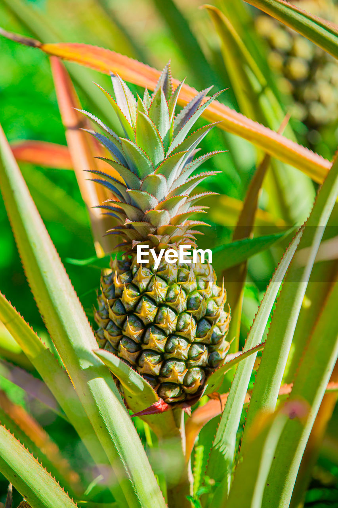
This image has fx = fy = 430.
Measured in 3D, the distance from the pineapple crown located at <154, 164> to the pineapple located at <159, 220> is 0.043m.
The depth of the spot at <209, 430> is 0.402m.
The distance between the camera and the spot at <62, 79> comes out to 0.493m.
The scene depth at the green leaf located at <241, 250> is 0.403m.
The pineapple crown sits 0.330m from the camera.
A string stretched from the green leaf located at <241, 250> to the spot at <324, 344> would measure 0.147m.
